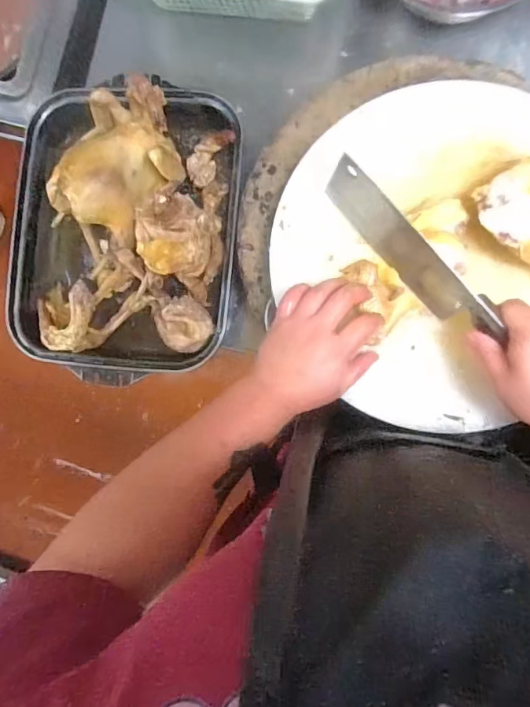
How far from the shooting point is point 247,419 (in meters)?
0.439

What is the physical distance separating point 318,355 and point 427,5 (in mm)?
477

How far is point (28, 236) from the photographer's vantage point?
0.643 meters

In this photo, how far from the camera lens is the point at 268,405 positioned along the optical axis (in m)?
0.440

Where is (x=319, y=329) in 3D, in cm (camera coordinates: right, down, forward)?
(5.1, -2.2, 44.2)

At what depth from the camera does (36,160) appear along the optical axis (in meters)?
0.650

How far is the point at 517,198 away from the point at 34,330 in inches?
23.46

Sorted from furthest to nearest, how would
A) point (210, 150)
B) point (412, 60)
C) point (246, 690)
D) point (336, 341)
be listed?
point (210, 150) → point (412, 60) → point (336, 341) → point (246, 690)

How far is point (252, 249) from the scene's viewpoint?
571 mm

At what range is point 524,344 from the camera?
1.305 ft

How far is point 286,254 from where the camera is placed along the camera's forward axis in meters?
0.522

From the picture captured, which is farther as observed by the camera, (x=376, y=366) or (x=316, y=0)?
(x=316, y=0)

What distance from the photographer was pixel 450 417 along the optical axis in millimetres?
486

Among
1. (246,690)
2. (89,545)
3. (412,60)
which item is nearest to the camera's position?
(246,690)

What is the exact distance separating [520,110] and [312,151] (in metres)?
0.226

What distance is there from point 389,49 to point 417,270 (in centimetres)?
38.1

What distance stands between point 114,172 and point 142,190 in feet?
0.161

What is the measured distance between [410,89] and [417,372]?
0.309m

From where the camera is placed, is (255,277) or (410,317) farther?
(255,277)

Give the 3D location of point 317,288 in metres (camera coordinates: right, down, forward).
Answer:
(0.051, -0.063, 0.464)

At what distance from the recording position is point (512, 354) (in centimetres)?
40.3

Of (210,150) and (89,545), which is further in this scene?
(210,150)

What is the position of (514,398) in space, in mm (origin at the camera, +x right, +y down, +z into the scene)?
(211, 38, 400)
